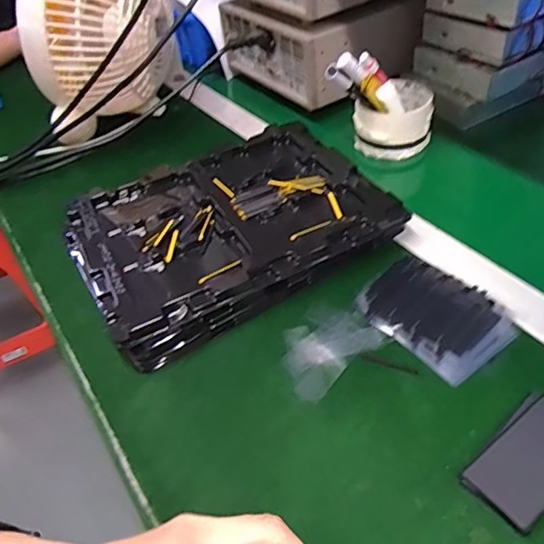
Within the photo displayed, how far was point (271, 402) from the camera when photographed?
0.366 meters

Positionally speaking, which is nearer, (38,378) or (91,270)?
(91,270)

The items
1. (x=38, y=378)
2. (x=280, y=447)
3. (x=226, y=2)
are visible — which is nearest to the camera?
(x=280, y=447)

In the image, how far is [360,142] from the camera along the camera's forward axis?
23.27 inches

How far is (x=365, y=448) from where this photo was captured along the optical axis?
33.7cm

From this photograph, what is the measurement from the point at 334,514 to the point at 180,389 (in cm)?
13.9

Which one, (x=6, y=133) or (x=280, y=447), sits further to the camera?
(x=6, y=133)

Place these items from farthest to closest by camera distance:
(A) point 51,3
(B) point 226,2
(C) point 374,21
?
(B) point 226,2, (C) point 374,21, (A) point 51,3

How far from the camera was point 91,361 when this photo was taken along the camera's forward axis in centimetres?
41.3

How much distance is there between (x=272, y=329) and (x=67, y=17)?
41.3 centimetres

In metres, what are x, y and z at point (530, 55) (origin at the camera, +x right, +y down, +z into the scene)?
(0.288, -0.241, 0.576)

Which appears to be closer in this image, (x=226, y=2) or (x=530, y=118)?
(x=530, y=118)

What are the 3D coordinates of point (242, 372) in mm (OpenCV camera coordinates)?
(-22, 75, 385)

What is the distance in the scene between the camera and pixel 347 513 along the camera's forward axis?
309mm

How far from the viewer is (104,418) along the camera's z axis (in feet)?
1.230

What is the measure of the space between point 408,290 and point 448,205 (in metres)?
0.327

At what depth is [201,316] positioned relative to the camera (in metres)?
0.408

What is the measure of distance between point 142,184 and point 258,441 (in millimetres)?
301

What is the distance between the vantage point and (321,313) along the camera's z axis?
0.422 m

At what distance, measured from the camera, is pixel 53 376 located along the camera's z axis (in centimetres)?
127.8

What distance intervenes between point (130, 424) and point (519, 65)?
55.0cm

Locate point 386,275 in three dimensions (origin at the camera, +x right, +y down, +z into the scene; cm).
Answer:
(9.8, 0.3, 44.0)

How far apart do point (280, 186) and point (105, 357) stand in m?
0.229
